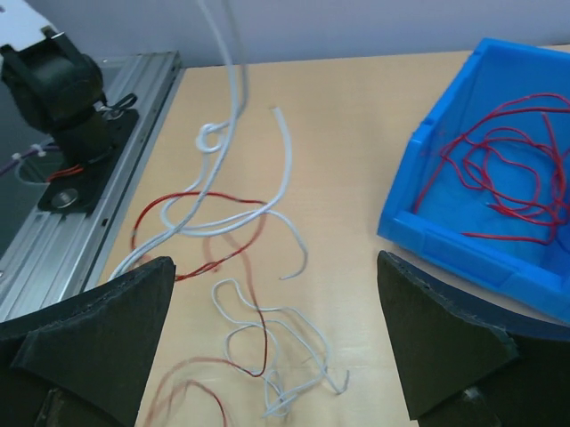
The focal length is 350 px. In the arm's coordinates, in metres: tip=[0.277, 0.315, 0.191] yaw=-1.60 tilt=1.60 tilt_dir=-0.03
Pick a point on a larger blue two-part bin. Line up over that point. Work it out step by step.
Larger blue two-part bin: at (503, 71)
Where the gripper would land: (289, 384)
Offset right in the picture ≈ 0.234 m
Offset up in the picture ≈ 0.277 m
Picture right, in the arm's axes = (cos(yaw), sin(yaw)) = (cos(-1.60), sin(-1.60)) = (-0.029, -1.000)
Picture up, in the arm's axes = (-sin(yaw), cos(yaw)) = (1.000, -0.029)
Move = offset right * picture right + offset up * picture up = 0.234 * (-0.029, -1.000) + 0.277 * (1.000, -0.029) = (0.270, -0.242) m
Goal = tip + move = (0.277, 0.315) + (0.270, -0.242) = (0.547, 0.073) m
Length of the move = sqrt(0.270^2 + (-0.242)^2) = 0.363 m
Lined up before the move (within 0.02 m)? 0.363 >= 0.02, so no
